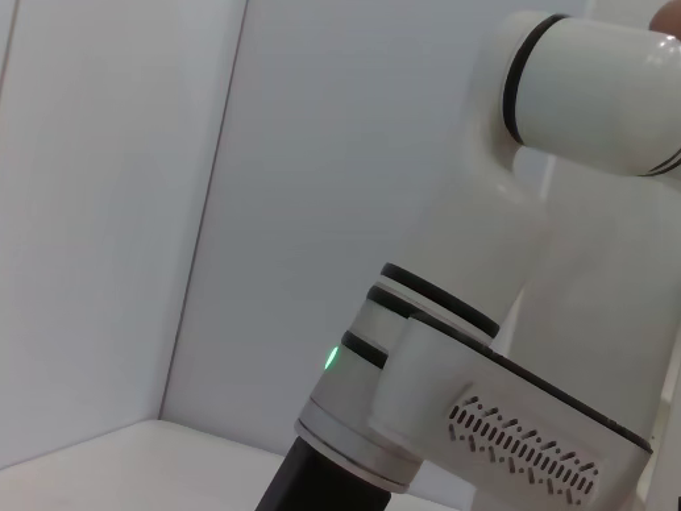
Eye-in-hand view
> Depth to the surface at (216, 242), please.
Approximately 38.8 inches.
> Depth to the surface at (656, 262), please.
Approximately 73.0 inches.
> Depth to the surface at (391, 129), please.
Approximately 37.0 inches.
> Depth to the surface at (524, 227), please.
Approximately 14.9 inches.
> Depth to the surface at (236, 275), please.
Approximately 38.6 inches.
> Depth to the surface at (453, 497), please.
Approximately 36.3 inches.
